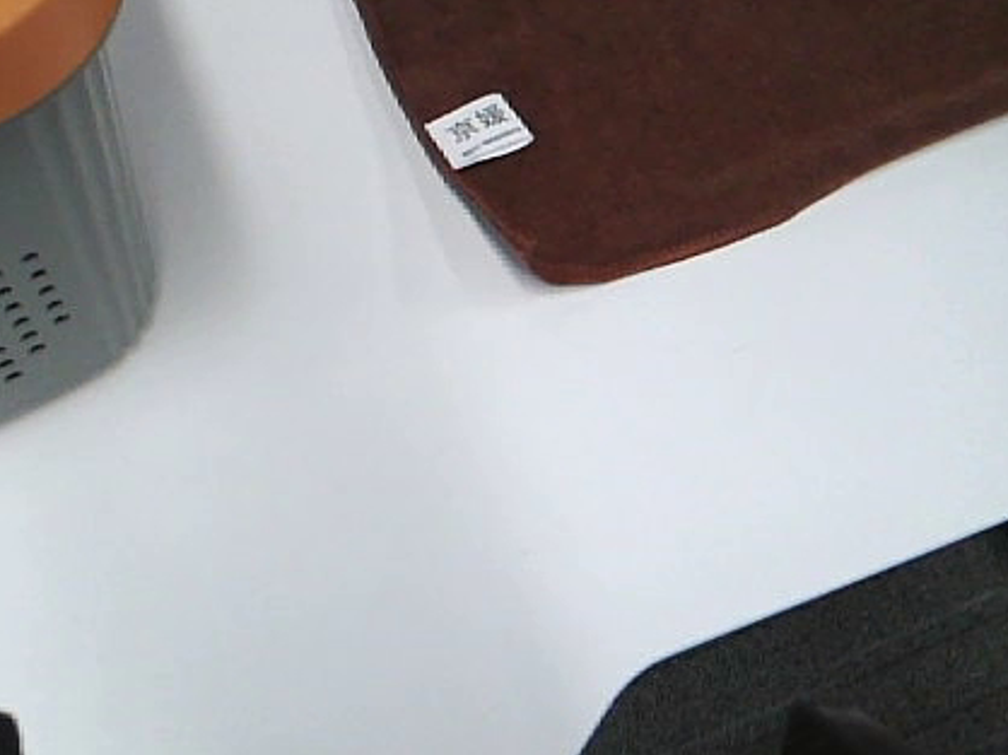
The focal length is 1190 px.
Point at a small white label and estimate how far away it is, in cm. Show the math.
Pixel: (478, 133)
Endpoints: (443, 151), (516, 114)
Size in pixels = √((516 − 443)² + (151 − 114)²) = 82 px
True size ≈ 3.2 cm
Distance from the camera = focal length × true size / size in pixels = 1190 × 3.2 / 82 = 46.4 cm
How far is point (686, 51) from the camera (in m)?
0.47
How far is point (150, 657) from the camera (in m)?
0.38
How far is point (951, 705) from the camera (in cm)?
110.7
